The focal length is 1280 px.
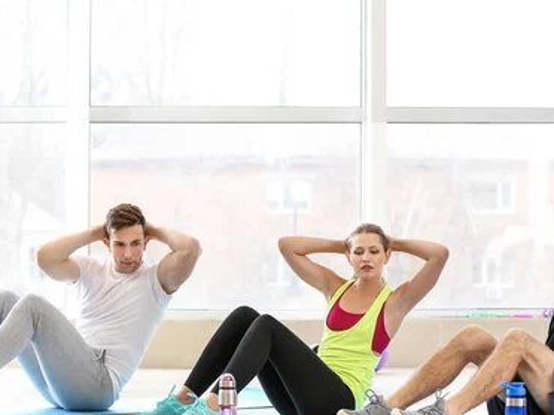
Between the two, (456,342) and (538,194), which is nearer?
(456,342)

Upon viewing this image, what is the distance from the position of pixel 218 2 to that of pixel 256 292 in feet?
6.00

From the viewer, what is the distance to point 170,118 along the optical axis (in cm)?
796

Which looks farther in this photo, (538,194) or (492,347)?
(538,194)

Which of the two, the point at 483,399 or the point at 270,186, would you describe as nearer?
the point at 483,399

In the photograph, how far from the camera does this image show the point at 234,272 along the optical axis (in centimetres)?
805

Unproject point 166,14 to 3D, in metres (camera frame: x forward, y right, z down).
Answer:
(7.99, -0.69, -1.20)

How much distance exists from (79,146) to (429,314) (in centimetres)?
240

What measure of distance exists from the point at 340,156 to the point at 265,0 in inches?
42.8

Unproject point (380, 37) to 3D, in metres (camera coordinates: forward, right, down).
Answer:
(7.89, 0.64, -1.05)

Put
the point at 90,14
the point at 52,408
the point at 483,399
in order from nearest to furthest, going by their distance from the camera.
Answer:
the point at 483,399, the point at 52,408, the point at 90,14

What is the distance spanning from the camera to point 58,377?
5095 mm

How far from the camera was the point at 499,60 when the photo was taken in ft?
26.6

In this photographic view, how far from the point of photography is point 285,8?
26.5ft

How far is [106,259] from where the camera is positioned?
5567mm

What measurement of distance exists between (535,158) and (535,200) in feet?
0.87

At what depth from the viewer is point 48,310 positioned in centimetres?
496

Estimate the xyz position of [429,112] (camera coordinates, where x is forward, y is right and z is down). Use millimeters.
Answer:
(8003, 955, -597)

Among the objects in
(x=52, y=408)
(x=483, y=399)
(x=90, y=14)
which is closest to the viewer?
(x=483, y=399)

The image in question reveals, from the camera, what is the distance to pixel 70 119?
26.2 feet

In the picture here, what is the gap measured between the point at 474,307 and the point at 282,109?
1.74 metres

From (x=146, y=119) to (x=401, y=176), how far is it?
162 cm

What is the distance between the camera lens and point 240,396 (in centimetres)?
602
